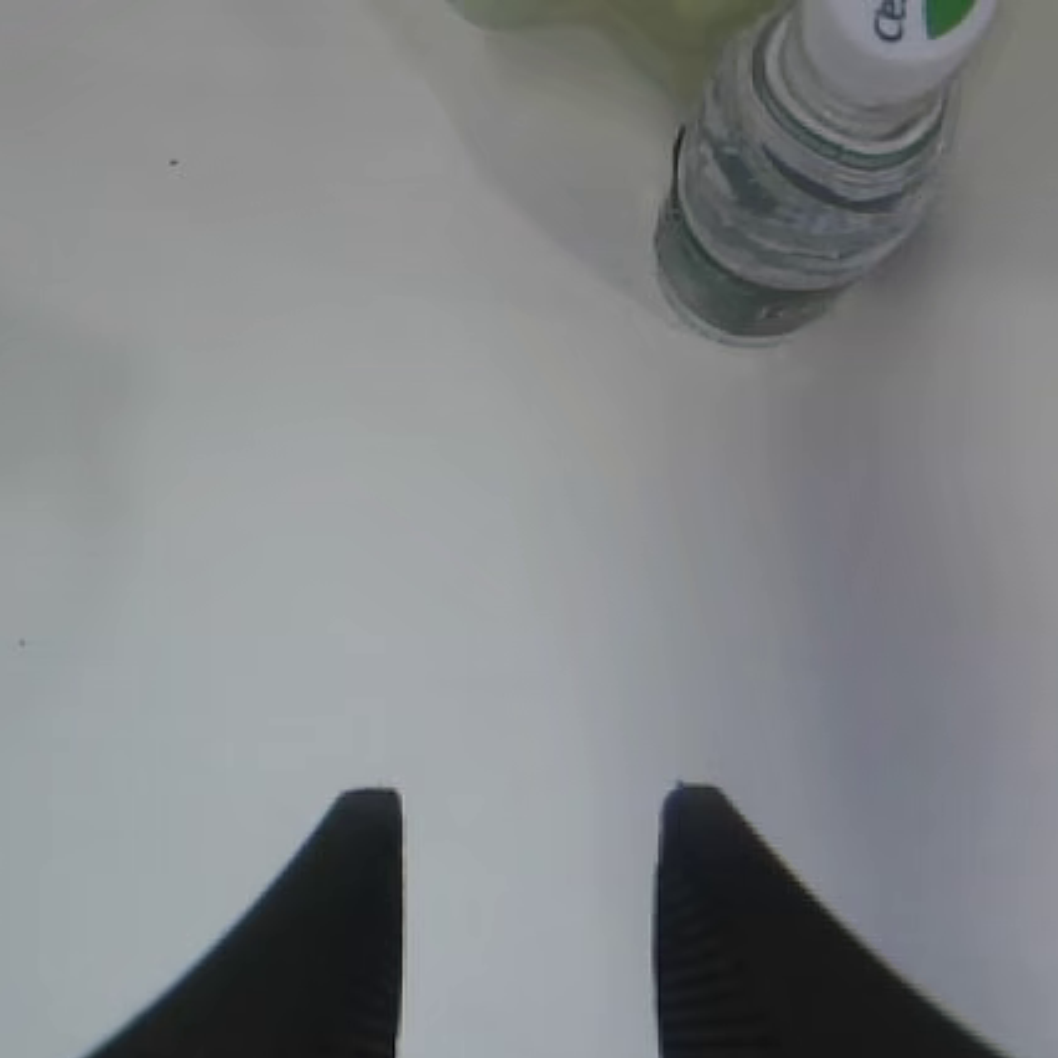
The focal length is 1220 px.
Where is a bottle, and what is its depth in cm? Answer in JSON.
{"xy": [810, 155], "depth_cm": 25.3}
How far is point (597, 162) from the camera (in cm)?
39.2
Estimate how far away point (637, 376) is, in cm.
39.0
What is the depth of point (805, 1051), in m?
0.075
